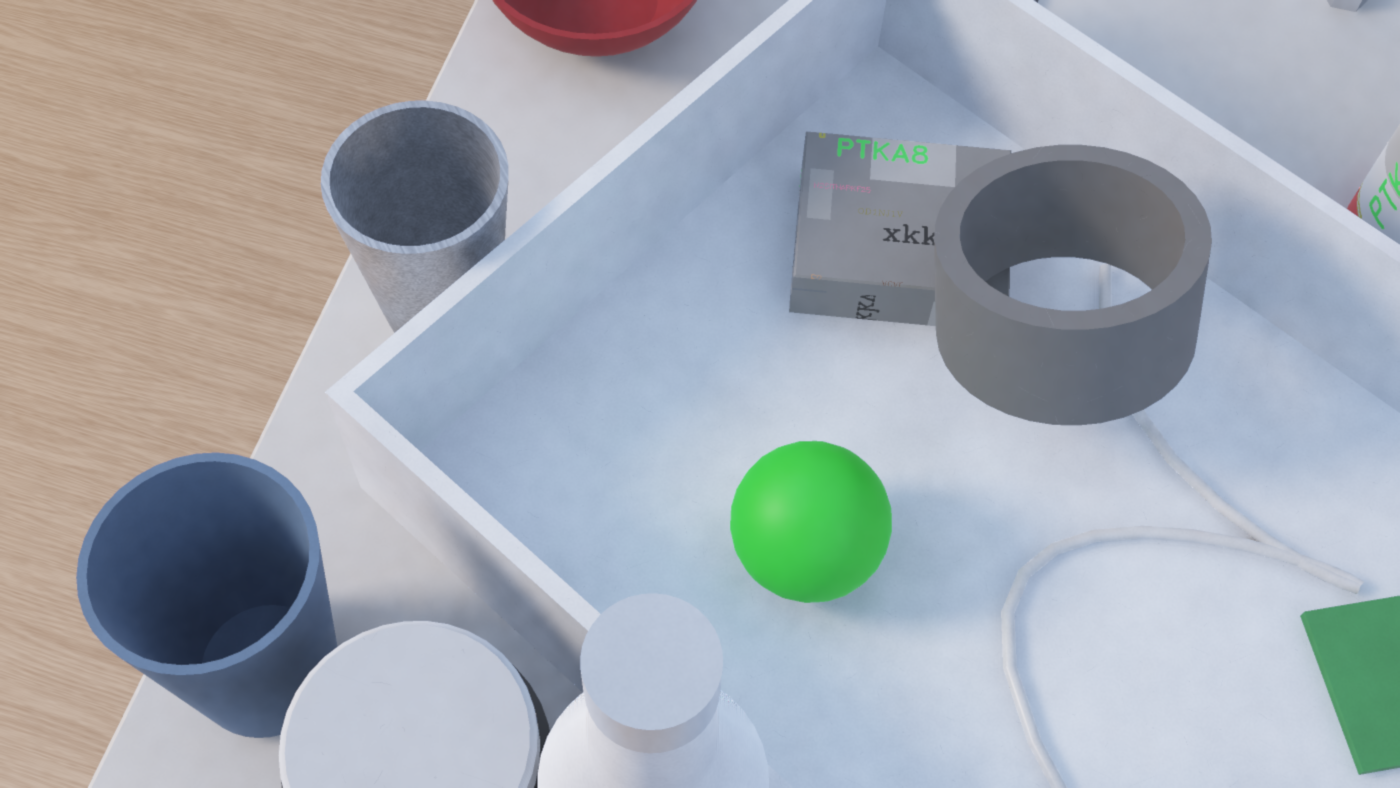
the cup at <416, 200> camera distance (centimetres) ... 64
the spot at pixel <1358, 319> camera distance (centimetres) ... 62
the ball at <811, 521> camera distance (centimetres) ... 55
the spot at pixel <239, 479> camera distance (centimetres) ... 52
the spot at pixel <807, 572> camera distance (centimetres) ... 56
